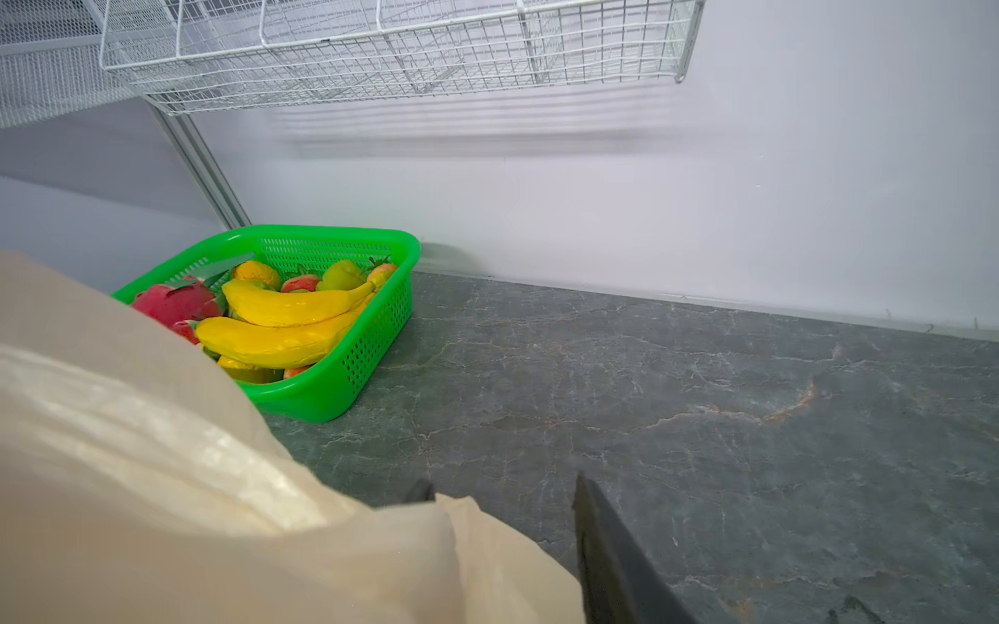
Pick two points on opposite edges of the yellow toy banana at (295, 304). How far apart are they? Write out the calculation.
Real span: about 14.0 cm
Edges: (228, 303), (354, 305)
Apparent span = sqrt((354 - 228)^2 + (305 - 303)^2) = 126 px
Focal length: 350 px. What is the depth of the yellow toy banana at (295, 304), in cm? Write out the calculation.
Distance from the camera = focal length * real span / apparent span = 350 * 14.0 / 126 = 38.9 cm
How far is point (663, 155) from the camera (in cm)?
40.1
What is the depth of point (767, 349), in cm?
38.9
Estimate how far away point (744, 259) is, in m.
0.434
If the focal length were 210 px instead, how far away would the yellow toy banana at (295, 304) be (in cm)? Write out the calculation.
Distance from the camera = focal length * real span / apparent span = 210 * 14.0 / 126 = 23.3 cm
